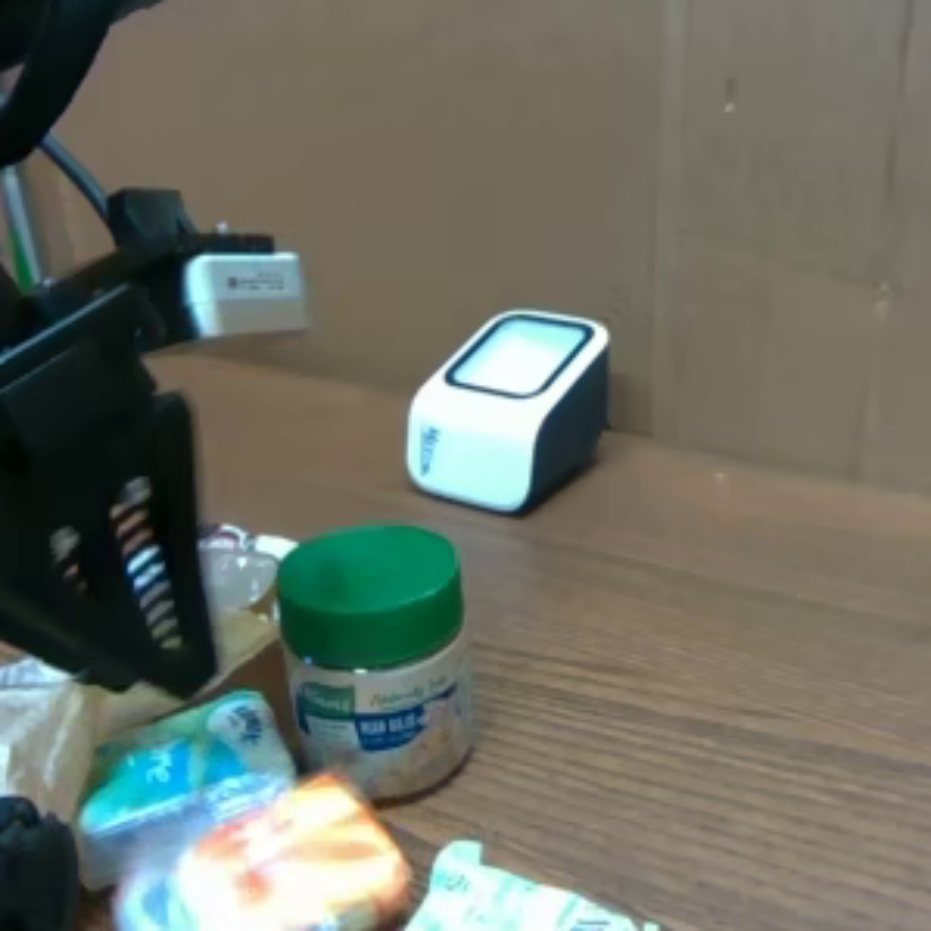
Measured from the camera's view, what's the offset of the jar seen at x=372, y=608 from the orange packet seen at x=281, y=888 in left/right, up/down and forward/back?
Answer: Right: 2.0 centimetres, up: 8.0 centimetres, forward: 3.6 centimetres.
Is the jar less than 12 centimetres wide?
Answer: Yes.
